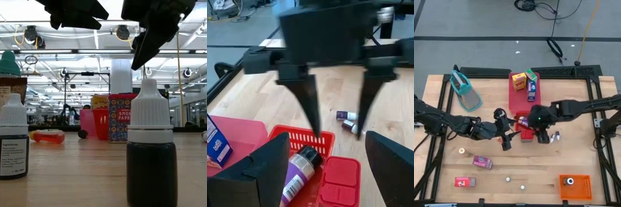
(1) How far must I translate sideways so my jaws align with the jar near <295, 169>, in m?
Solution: My estimate is 0.031 meters left.
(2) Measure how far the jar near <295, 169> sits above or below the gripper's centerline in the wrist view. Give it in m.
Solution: Offset is 0.134 meters down.
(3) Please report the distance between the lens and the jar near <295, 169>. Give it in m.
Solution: It's 0.285 meters away.
